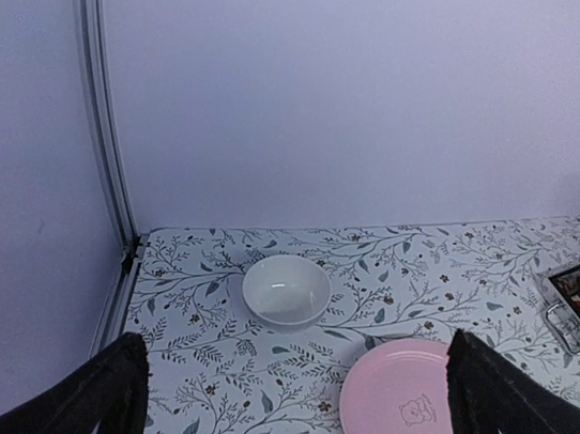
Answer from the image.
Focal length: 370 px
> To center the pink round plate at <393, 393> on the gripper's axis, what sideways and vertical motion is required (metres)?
Move the gripper 0.12 m to the right and 0.32 m down.
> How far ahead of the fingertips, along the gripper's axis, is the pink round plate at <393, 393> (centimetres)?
17 cm more.
